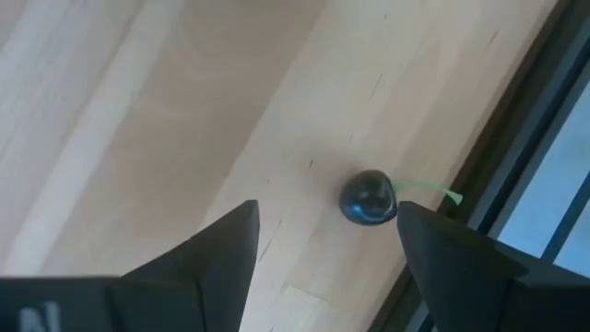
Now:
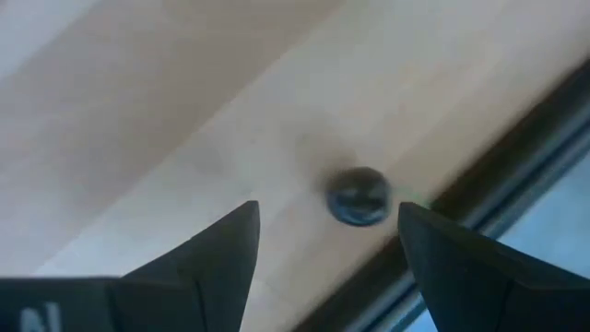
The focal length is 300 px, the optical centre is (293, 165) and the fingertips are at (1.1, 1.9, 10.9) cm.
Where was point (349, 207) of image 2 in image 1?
[365, 209]
